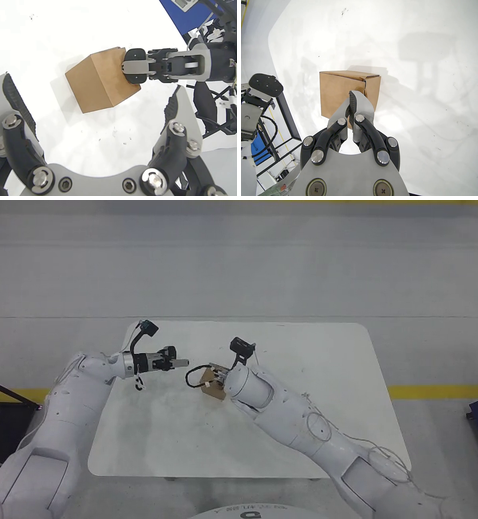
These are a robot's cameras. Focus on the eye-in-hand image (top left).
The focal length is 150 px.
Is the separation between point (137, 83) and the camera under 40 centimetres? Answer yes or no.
yes
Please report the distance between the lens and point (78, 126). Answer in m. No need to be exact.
~0.26 metres
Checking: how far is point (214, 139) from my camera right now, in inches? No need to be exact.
~108 inches
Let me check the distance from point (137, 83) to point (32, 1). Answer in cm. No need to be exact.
~24 centimetres
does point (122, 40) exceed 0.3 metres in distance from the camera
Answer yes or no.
yes
